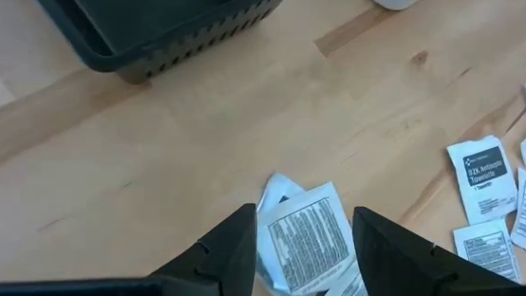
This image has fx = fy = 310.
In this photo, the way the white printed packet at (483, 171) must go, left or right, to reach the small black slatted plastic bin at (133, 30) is left.
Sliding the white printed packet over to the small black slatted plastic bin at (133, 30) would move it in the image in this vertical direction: up.
